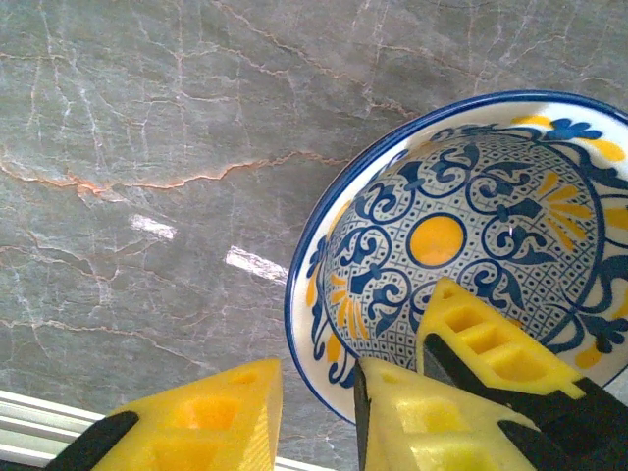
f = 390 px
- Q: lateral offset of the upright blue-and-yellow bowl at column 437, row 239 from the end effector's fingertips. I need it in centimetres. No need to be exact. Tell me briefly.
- For the upright blue-and-yellow bowl at column 437, row 239: 5cm right.
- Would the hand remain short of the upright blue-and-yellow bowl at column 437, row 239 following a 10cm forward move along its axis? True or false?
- False
